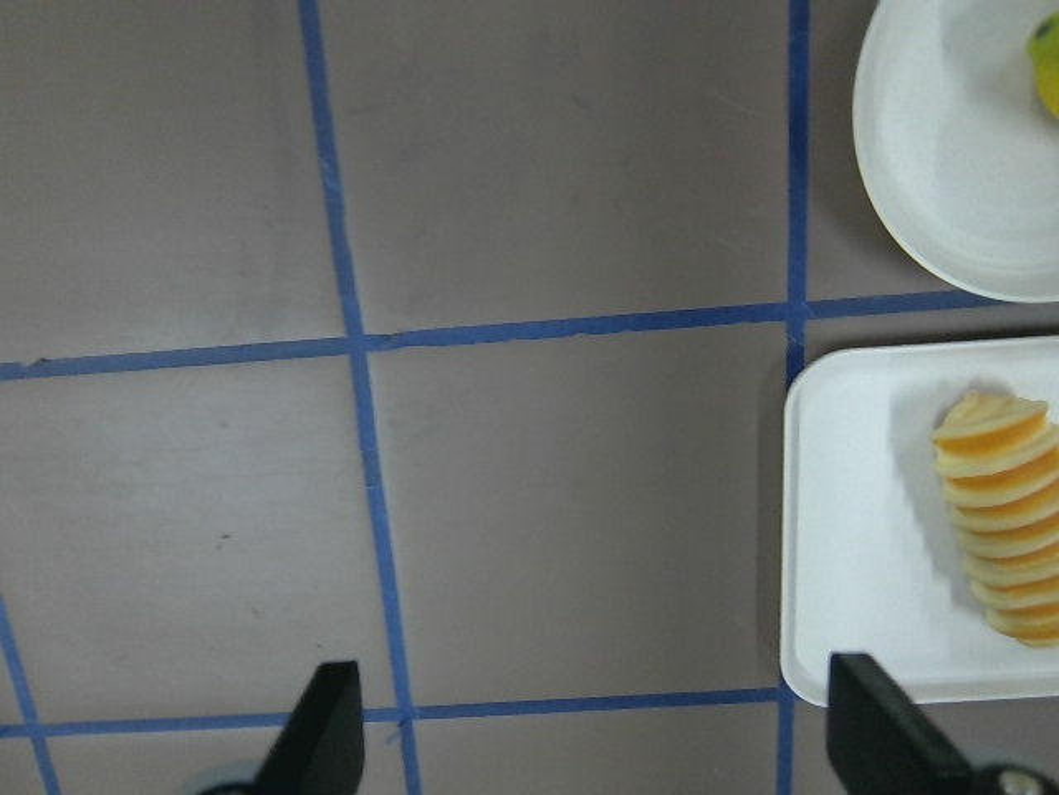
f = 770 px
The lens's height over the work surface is 0.380 meters.
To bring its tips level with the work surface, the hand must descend 0.246 meters.
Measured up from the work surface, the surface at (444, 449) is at 0.000 meters.
